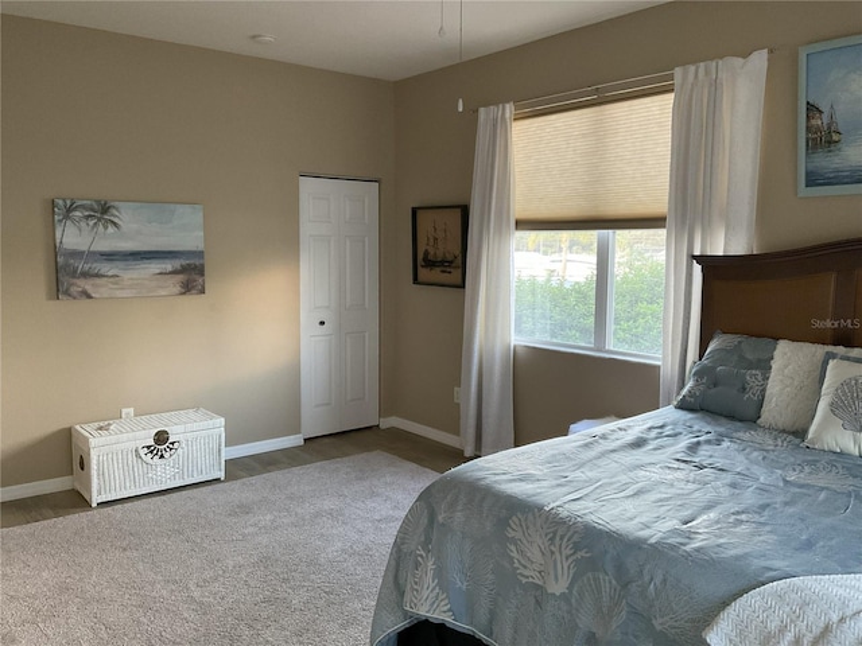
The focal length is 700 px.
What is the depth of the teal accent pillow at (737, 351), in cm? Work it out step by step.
Edges: (706, 348), (773, 355)
Real span ≈ 30.2 cm
Apparent span = √((773 − 706)² + (355 − 348)²) = 67 px
Depth = focal length × real span / apparent span = 700 × 30.2 / 67 = 315.5 cm
